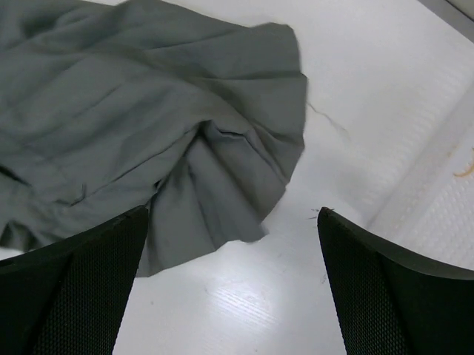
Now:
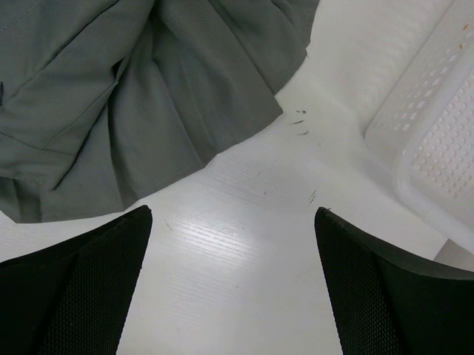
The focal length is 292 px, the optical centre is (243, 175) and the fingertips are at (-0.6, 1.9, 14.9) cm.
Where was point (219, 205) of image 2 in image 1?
[247, 277]
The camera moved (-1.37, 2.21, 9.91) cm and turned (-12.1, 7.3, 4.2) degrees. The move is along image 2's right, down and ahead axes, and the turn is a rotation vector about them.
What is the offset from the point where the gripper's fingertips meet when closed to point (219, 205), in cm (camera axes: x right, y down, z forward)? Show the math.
In image 1: (247, 277)
Lens distortion: small
Corrected for the turn = (247, 277) rotated by (12.1, -7.3, -4.2) degrees = (215, 213)
Shift in y = 213 - 205 = 8 px, too small to triangulate
Estimated depth ~ 30.8 cm
Right of the camera = (x - centre x) * depth / focal length = (219 - 243) * 30.8 / 292 = -2.5 cm
Down from the camera = (y - centre y) * depth / focal length = (205 - 175) * 30.8 / 292 = 3.2 cm
From the fingertips = (right, down, depth) - fingertips = (-2.5, 3.2, 30.8) - (-0.6, 1.9, 14.9) = (-1.9, 1.3, 15.9) cm
Between the fingers? no
